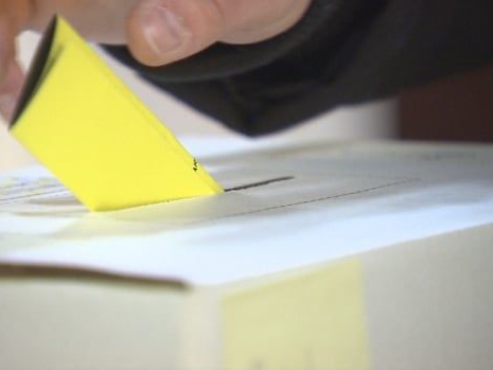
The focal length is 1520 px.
distance from camera to the yellow paper seen at (100, 131)?
0.534 m.
How far into the scene is pixel (196, 39), counting from the camera?
0.613 m.
Can you tell how far pixel (156, 284) is from the camera?
0.442 m.
What's the z-distance of pixel (77, 129) from the camera?
0.529 m.
Distance of pixel (370, 256) from the lens?
0.486 m.
Give an estimate of the distance between the yellow paper seen at (100, 131) and pixel (156, 284).
0.105 m.
